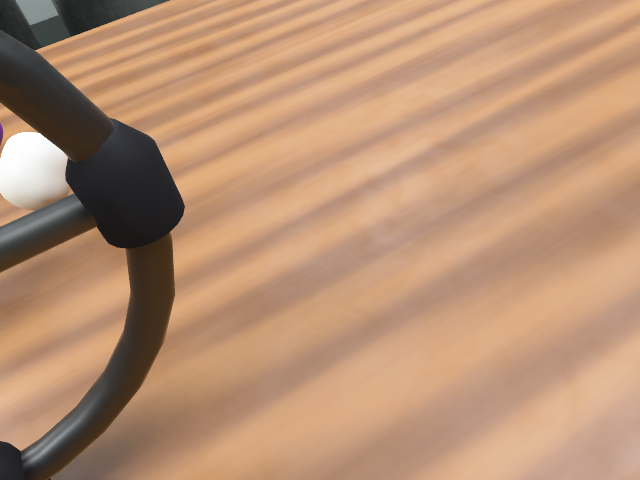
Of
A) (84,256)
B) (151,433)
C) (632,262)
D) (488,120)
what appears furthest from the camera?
(488,120)

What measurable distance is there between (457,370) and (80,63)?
1.778ft

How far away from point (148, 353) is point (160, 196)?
2.81 inches

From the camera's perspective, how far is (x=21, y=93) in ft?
0.407

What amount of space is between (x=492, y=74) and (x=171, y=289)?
33.9 centimetres

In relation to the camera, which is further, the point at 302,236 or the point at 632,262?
the point at 302,236

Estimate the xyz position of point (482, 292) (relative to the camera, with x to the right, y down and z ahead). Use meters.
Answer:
(0.086, 0.028, 0.269)

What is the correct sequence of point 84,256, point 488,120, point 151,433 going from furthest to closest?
point 488,120
point 84,256
point 151,433

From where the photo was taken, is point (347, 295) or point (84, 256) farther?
point (84, 256)

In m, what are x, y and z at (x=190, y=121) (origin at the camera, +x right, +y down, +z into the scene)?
(-0.113, -0.103, 0.445)

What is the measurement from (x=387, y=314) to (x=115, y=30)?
551 mm

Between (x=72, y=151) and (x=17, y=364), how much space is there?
0.203 meters

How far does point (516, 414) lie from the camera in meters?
0.222

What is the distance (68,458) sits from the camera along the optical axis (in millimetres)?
205

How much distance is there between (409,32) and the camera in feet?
1.622

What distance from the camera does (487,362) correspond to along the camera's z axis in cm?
24.1

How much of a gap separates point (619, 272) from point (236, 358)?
0.668 feet

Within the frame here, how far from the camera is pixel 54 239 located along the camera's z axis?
0.497 ft

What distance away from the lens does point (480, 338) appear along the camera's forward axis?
25.0 centimetres

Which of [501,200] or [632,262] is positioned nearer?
[632,262]

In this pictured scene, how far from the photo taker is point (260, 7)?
0.605 m

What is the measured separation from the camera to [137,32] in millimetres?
614

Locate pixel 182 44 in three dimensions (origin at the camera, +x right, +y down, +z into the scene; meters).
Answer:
(-0.153, -0.217, 0.566)
